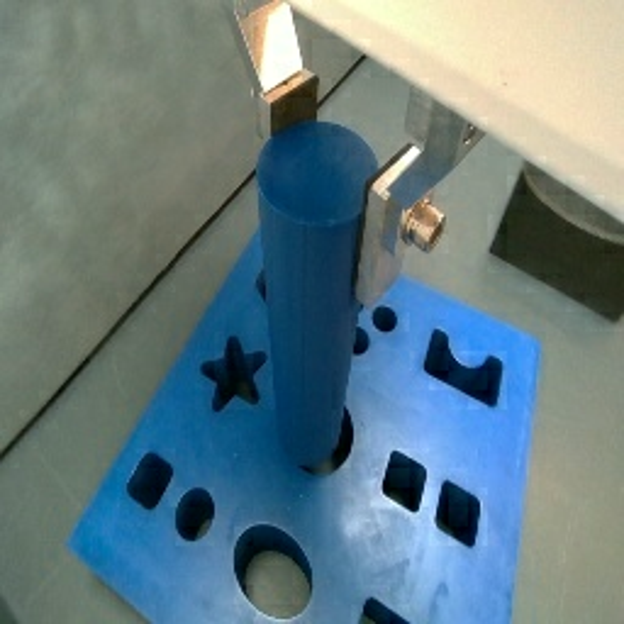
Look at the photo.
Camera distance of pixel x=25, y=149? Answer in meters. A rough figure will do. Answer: 0.30 m from the camera.
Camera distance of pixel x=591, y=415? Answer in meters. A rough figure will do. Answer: 0.30 m from the camera.
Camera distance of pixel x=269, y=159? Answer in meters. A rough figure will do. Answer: 0.13 m from the camera.
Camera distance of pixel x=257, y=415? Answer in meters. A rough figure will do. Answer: 0.25 m from the camera.
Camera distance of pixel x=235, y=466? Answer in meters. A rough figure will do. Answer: 0.23 m from the camera.
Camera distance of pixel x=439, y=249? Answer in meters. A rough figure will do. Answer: 0.38 m from the camera.
